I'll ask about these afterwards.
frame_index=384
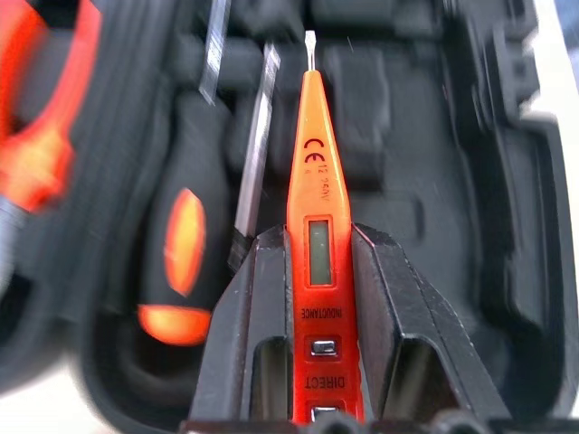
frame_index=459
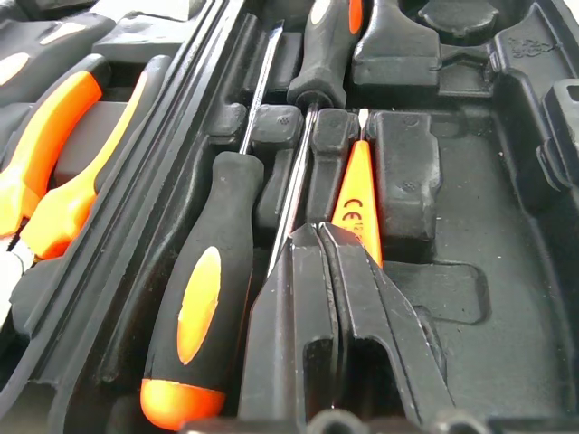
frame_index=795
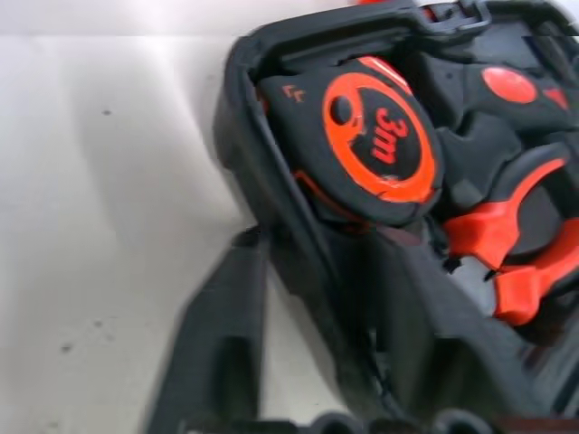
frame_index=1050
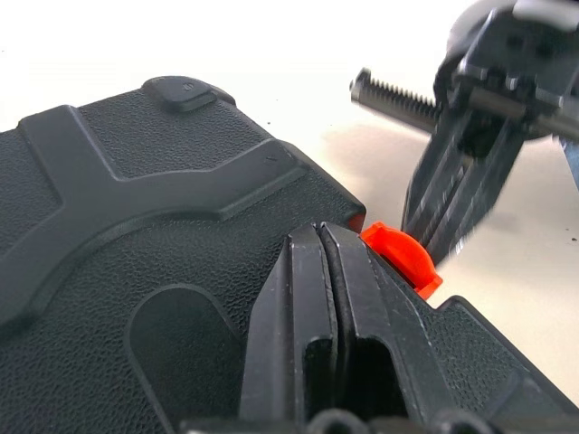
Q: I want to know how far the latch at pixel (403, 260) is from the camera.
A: 10.5 centimetres.
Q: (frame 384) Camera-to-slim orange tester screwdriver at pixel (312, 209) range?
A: 9.4 centimetres.
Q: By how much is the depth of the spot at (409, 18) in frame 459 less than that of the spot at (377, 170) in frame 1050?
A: 3.5 centimetres.
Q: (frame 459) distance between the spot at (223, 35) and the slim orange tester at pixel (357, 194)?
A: 9.8 centimetres.
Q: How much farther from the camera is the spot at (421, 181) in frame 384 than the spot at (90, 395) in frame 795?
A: 4.9 centimetres.
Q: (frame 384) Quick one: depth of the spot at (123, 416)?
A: 9.2 centimetres.
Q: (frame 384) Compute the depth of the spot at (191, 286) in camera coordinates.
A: 10.4 centimetres.
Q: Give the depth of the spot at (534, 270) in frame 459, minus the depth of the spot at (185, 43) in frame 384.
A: -2.9 centimetres.
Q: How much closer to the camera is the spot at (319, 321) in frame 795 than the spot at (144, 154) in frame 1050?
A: 4.5 centimetres.
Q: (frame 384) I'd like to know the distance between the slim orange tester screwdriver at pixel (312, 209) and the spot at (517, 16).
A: 11.6 centimetres.
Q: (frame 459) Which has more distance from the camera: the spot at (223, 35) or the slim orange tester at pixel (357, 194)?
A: The spot at (223, 35).
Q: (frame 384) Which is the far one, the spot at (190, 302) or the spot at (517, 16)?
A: The spot at (517, 16).
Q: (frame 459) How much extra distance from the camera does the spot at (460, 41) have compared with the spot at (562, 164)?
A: 5.0 centimetres.
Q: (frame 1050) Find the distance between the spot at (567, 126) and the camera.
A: 12.1 centimetres.
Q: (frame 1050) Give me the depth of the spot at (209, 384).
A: 8.0 centimetres.
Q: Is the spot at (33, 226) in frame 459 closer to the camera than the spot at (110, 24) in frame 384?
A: Yep.
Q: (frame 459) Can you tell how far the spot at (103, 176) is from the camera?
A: 12.2 centimetres.
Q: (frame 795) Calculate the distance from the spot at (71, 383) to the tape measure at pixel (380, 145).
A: 10.0 centimetres.
